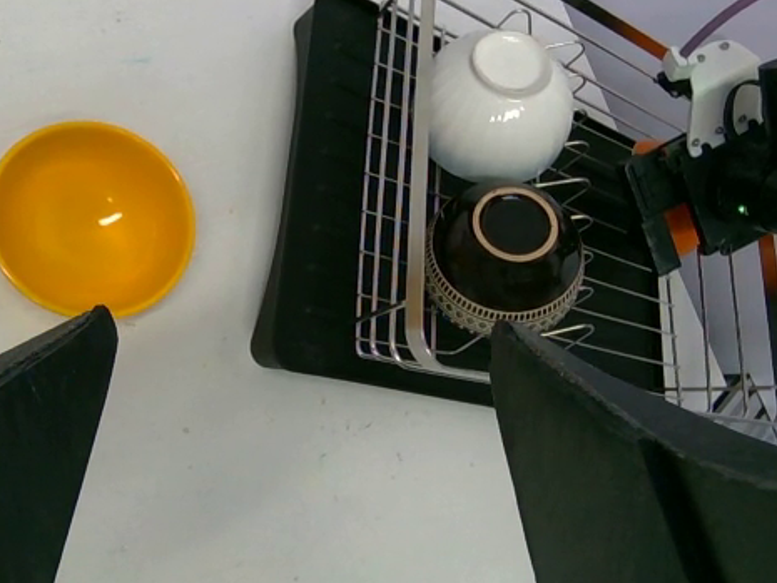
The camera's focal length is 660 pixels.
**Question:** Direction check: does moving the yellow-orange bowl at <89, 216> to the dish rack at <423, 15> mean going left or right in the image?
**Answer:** Right.

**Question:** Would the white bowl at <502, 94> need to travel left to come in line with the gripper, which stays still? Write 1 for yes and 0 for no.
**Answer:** 1

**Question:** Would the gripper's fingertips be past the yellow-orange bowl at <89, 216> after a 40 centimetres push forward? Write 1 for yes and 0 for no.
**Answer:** 1

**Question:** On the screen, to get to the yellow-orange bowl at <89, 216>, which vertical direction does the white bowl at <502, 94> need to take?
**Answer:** Down.

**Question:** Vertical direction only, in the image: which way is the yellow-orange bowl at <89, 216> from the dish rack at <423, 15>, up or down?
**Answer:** Down.

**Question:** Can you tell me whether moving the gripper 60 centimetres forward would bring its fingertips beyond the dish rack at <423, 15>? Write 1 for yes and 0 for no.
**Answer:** 1

